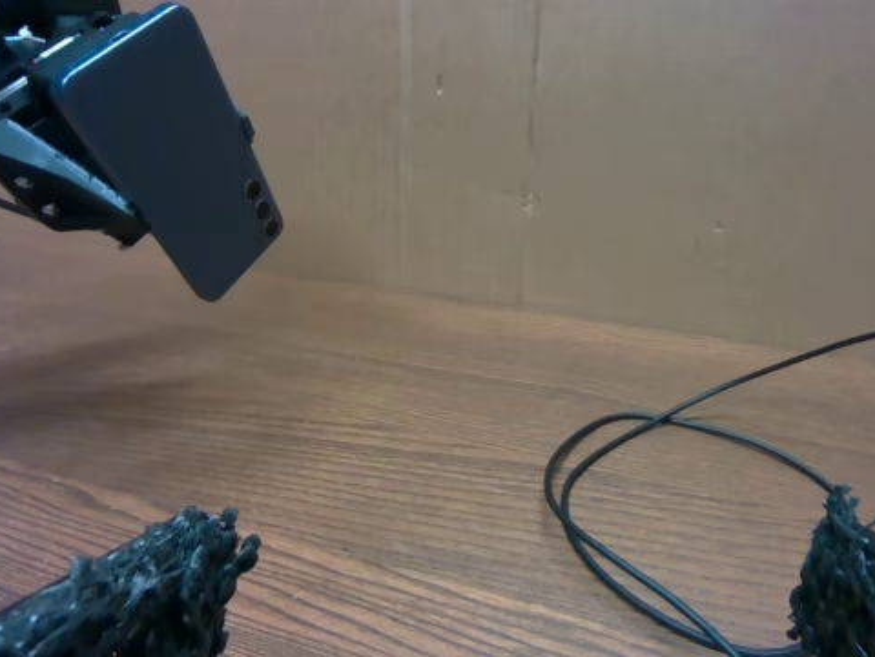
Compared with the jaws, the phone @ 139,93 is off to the left.
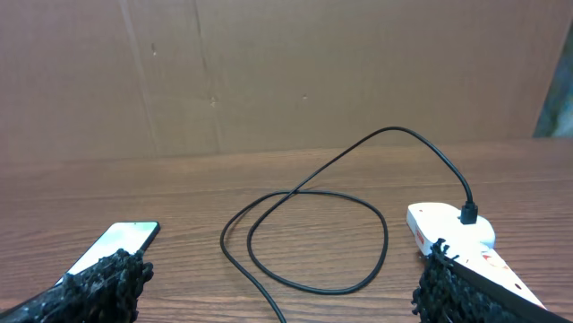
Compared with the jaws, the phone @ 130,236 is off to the left.
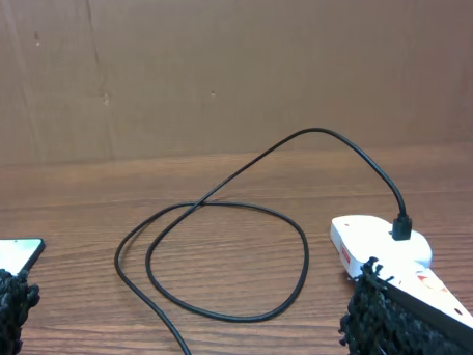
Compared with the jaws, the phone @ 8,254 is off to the left.
